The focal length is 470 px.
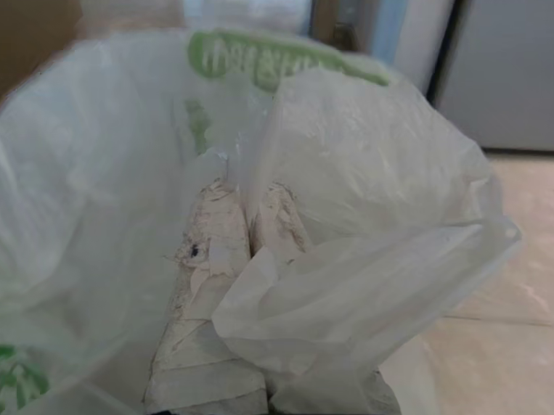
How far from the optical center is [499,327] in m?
0.940

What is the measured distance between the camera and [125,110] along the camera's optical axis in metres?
0.201

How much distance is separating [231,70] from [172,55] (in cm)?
2.6

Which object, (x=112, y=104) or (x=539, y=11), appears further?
(x=539, y=11)

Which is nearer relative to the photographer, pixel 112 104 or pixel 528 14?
pixel 112 104

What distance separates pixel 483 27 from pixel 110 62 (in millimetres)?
1123

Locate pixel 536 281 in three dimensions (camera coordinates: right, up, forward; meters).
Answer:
(0.515, -0.150, 1.030)

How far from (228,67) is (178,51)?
0.022m

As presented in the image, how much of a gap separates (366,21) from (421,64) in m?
0.385

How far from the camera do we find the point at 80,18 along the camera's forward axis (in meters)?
2.016

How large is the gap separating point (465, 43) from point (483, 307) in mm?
595

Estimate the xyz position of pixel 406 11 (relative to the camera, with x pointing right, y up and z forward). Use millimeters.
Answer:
(289, 449, 1144)

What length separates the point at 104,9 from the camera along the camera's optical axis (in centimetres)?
211.3

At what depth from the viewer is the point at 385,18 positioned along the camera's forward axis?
51.58 inches

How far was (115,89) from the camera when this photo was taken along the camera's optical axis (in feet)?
0.645

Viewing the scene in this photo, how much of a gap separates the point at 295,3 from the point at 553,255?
1574 millimetres

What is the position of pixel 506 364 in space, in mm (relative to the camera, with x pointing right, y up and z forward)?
(397, -277, 883)

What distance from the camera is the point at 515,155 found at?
1.351 meters

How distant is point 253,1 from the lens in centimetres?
220.6

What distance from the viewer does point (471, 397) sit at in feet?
2.721
